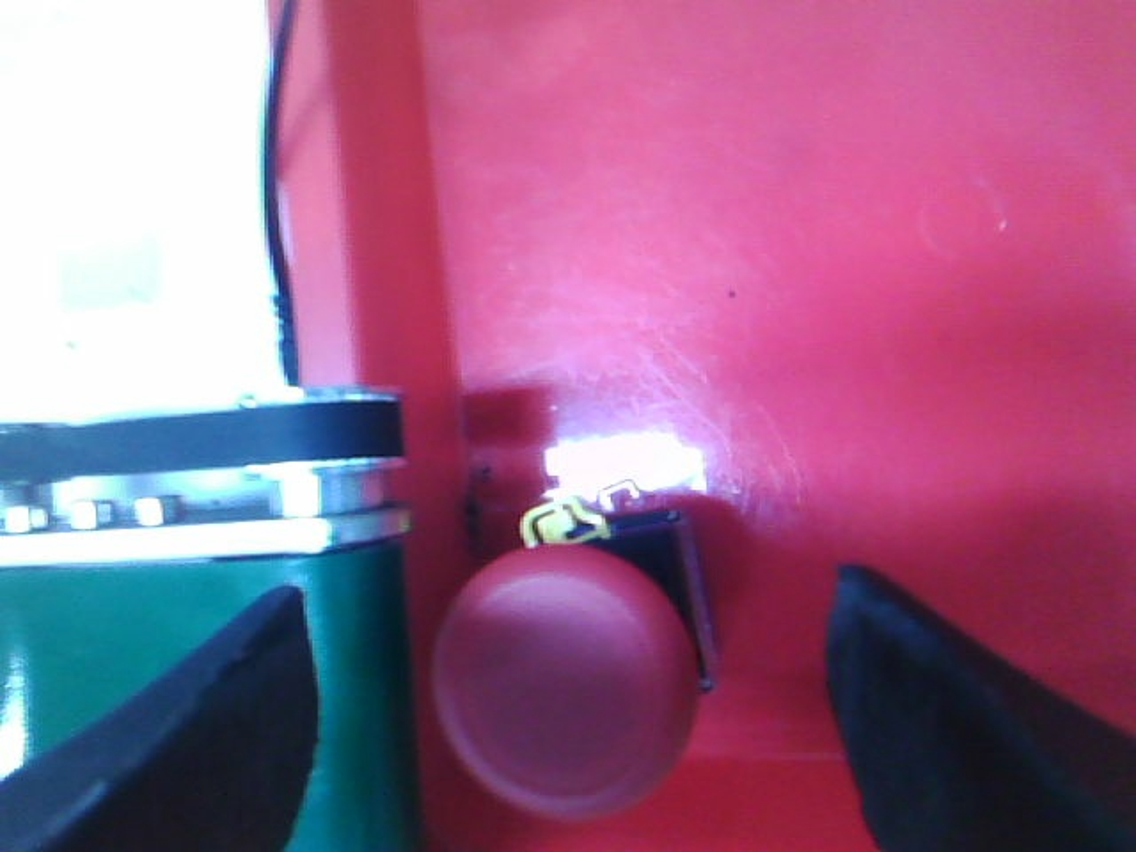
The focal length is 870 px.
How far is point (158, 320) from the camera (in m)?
0.228
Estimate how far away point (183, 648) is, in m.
0.142
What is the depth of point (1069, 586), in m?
0.177
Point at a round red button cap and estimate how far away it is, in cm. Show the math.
Location: (565, 678)
Endpoints: (565, 545), (565, 819)
Size in the image = 819 − 545 = 274 px
Physical size ≈ 3.8 cm
Depth = focal length × physical size ÷ size in the image = 870 × 3.8 ÷ 274 = 12.1 cm
